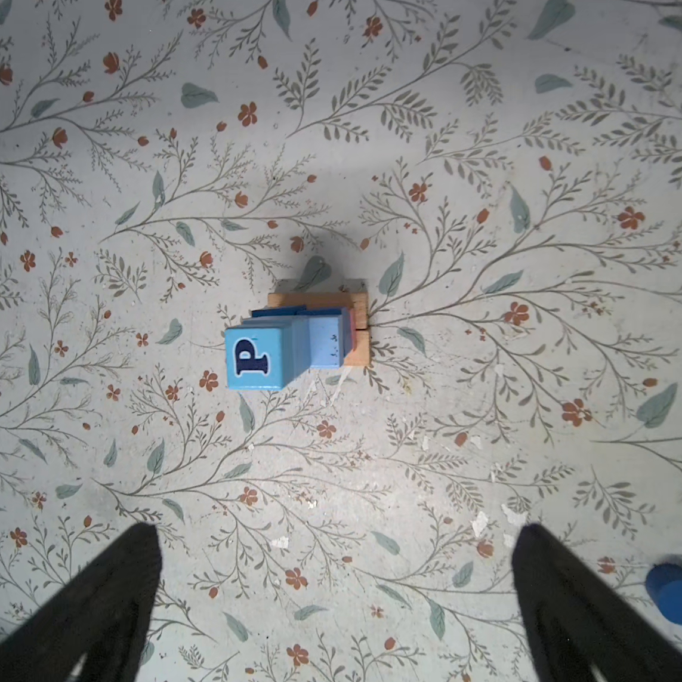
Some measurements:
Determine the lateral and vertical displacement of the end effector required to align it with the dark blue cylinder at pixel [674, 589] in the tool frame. 224 mm right / 181 mm down.
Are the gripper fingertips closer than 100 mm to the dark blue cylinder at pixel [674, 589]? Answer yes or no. No.
